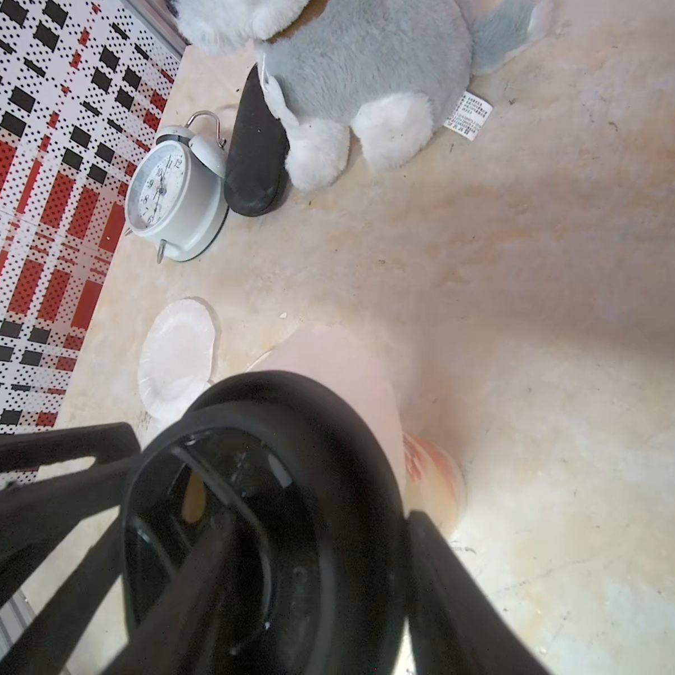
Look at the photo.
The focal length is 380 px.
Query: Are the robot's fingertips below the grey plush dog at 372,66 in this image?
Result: Yes.
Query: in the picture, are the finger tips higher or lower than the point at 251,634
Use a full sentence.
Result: In the picture, the finger tips appear higher than the point at 251,634.
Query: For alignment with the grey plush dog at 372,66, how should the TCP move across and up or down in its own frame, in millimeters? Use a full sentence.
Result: To center the grey plush dog at 372,66 on the tool axis, the gripper moves 33 millimeters to the right and 122 millimeters up.
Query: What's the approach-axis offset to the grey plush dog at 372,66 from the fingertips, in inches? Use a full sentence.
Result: The axial distance from the jaws to the grey plush dog at 372,66 is 9.1 inches.
